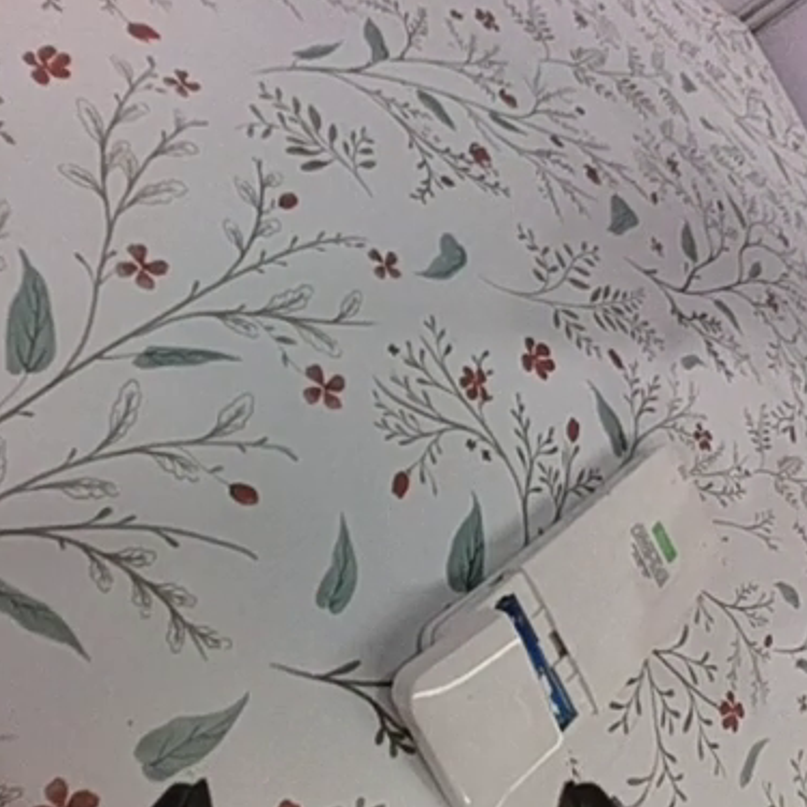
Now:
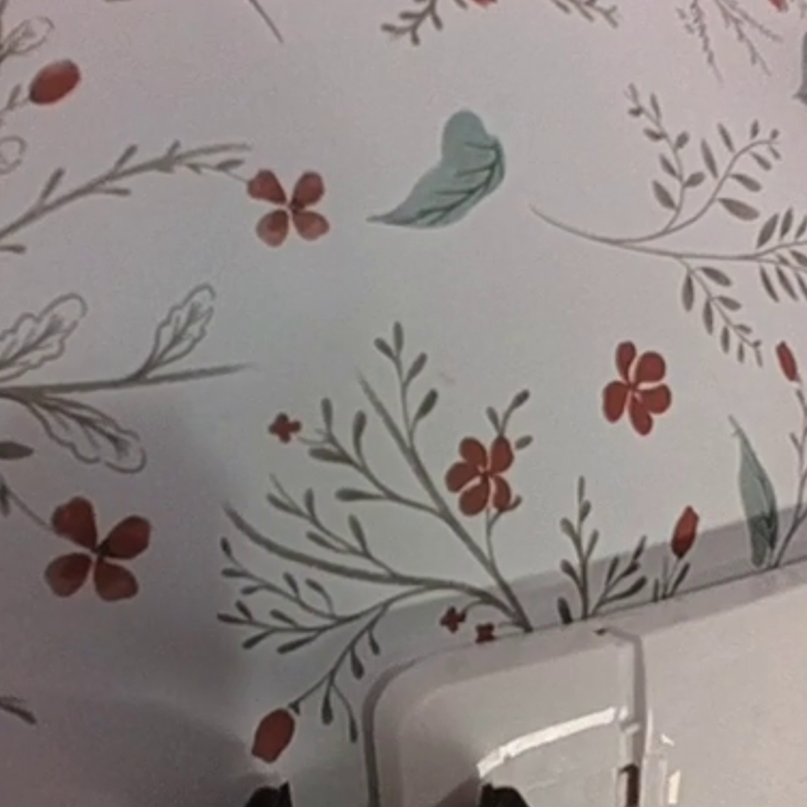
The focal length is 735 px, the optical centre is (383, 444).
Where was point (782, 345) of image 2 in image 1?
[611, 350]
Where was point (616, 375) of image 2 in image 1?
[526, 350]
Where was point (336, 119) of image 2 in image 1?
[397, 232]
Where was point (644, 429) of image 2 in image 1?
[544, 378]
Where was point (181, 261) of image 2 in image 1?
[347, 279]
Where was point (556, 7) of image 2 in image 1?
[480, 188]
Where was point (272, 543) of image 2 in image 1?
[393, 396]
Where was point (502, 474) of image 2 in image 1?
[482, 384]
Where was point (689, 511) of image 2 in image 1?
[573, 420]
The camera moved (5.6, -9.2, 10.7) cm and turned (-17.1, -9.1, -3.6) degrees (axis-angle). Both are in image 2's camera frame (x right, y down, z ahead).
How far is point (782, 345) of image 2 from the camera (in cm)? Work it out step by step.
Same point in image 1: (611, 350)
Lens distortion: too large to triangulate
Estimated depth ≈ 14.4 cm
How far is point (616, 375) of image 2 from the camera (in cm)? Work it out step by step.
Same point in image 1: (526, 350)
Lens distortion: too large to triangulate
Estimated depth ≈ 12.4 cm
